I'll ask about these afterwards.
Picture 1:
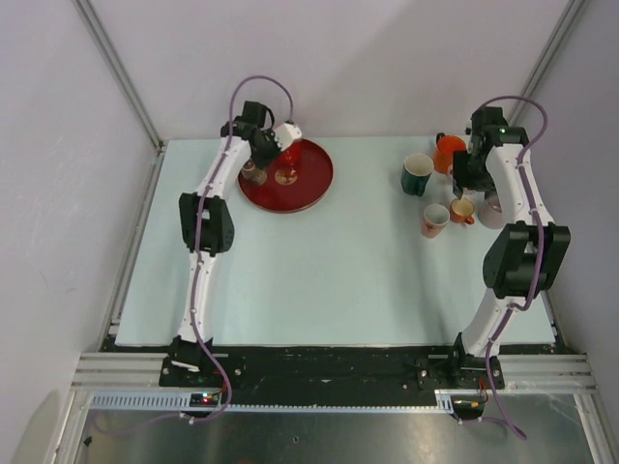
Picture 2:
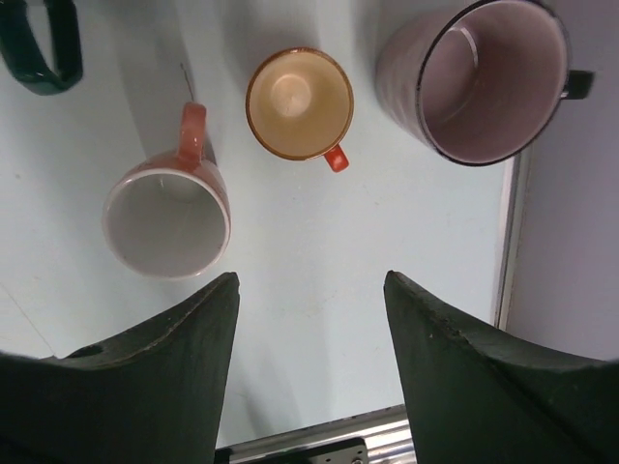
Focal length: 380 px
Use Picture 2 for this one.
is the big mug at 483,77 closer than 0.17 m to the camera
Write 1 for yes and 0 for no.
0
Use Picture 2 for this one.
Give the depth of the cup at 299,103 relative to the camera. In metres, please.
0.271 m
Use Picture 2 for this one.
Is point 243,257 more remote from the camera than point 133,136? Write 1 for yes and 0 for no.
1
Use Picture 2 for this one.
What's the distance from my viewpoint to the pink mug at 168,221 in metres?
0.259 m
